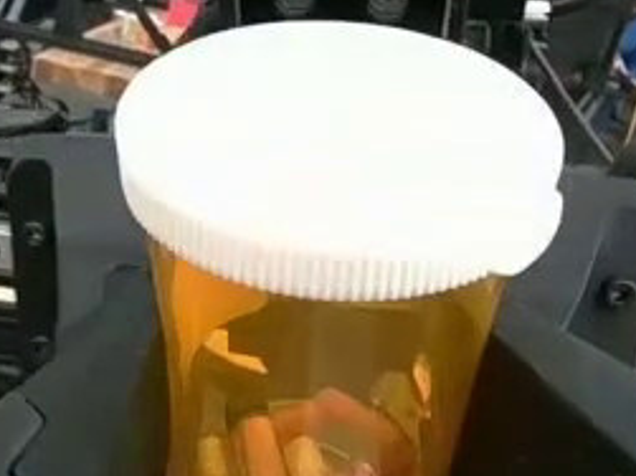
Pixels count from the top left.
<question>Say the depth of point (105, 62).</question>
<answer>Roughly 1.582 m from the viewpoint.</answer>
<question>Point (444, 183): less than 0.045 m from camera?</question>
<answer>Nope</answer>
<question>How far from point (366, 132) is point (444, 183)?</question>
<answer>Looks like 0.009 m.</answer>
<question>Distance from camera to point (601, 64) minus distance to point (366, 132): what is it?</question>
<answer>3.498 m behind.</answer>
<question>What's the depth of point (361, 338) in this frame?</question>
<answer>It's 0.070 m away.</answer>
<question>Quick check: how far is point (105, 62) from point (148, 196)?</question>
<answer>roughly 1.604 m</answer>
<question>How far from the camera would you say point (148, 196) is?</question>
<answer>Depth: 0.068 m.</answer>
<question>What's the z-distance of point (414, 398) from the camera?</question>
<answer>Close to 0.078 m.</answer>
